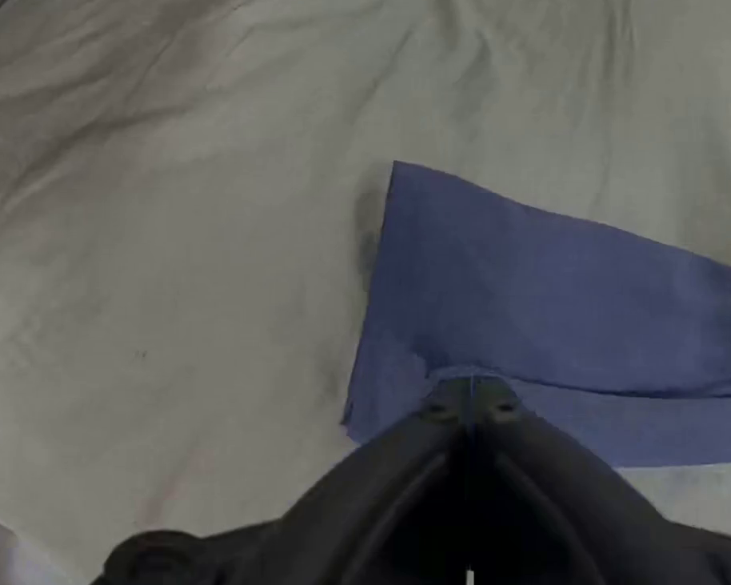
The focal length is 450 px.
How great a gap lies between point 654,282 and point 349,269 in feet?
0.664

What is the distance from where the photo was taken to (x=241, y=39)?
0.944 feet

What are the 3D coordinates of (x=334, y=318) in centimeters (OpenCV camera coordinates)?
(-1.6, 1.4, 23.6)

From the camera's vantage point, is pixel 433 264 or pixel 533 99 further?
pixel 533 99

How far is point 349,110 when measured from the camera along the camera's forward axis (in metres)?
0.281

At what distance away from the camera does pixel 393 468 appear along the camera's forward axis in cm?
8.1

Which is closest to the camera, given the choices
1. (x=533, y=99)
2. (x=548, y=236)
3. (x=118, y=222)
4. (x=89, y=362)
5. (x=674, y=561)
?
(x=674, y=561)

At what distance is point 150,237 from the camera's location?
9.19 inches

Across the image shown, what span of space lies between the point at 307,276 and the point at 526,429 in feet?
0.566

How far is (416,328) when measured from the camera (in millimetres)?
238

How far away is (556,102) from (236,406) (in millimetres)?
311

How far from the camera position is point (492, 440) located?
0.086 metres

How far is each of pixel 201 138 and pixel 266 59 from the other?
79 millimetres

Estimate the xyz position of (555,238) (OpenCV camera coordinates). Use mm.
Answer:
(118, -31, 265)

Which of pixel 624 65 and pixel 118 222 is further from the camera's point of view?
pixel 624 65

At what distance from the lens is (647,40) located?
1.257 feet

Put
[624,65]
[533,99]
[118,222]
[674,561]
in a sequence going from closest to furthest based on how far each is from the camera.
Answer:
[674,561] → [118,222] → [533,99] → [624,65]

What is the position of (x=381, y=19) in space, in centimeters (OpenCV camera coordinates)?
(0.5, -21.3, 31.6)

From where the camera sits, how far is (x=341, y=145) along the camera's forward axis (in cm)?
27.1

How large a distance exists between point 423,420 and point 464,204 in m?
0.190

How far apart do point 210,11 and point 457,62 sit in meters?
0.199

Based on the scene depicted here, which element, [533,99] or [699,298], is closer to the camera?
[699,298]

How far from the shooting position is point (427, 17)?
1.065ft
